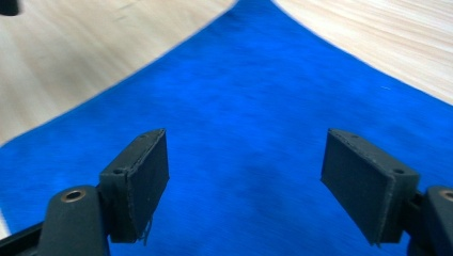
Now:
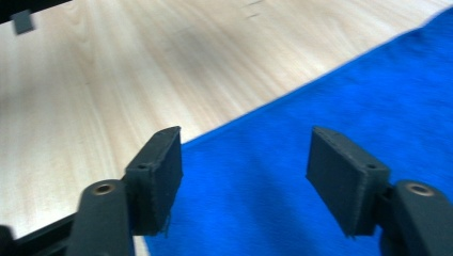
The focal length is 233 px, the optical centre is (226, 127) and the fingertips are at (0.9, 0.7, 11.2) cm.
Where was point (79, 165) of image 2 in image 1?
out of view
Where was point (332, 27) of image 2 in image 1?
[185, 18]
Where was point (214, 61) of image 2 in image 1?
[82, 60]
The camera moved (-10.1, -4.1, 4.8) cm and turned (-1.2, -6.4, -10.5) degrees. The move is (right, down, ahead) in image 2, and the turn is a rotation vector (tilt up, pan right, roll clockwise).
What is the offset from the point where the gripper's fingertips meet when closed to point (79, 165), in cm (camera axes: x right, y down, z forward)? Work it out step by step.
In image 1: out of view, so can't triangulate
Depth ~ 17.1 cm
Right of the camera = (x - centre x) * depth / focal length = (79 - 226) * 17.1 / 233 = -10.8 cm
Down from the camera = (y - centre y) * depth / focal length = (165 - 127) * 17.1 / 233 = 2.8 cm
Offset = (right, down, depth) - fingertips = (-10.8, 2.8, 17.1) - (0.9, 0.7, 11.2) = (-11.7, 2.1, 5.9) cm
Would closing now pinch that exact spot? no
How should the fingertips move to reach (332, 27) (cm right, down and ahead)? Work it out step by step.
In image 1: (185, 18)
Lens distortion: small
Corrected for the turn = (185, 18) rotated by (1.2, 6.4, 10.5) degrees = (232, 10)
Parallax in x = 232 - 332 = -100 px
Pixels from centre = 232 - 226 = 6 px
Depth = (focal length * move right - pixels from centre * move ahead) / parallax = (233 * (-10.1) - 6 * 4.8) / (-100) = (-2353.3 - 28.8) / (-100) = -2382.1 / (-100) = 23.8 cm
Right of the camera ~ 11.0 cm
Down from the camera ~ -10.4 cm
Offset = (right, down, depth) - fingertips = (11.0, -10.4, 23.8) - (0.9, 0.7, 11.2) = (10.1, -11.1, 12.6) cm
Would closing now pinch that exact spot? no
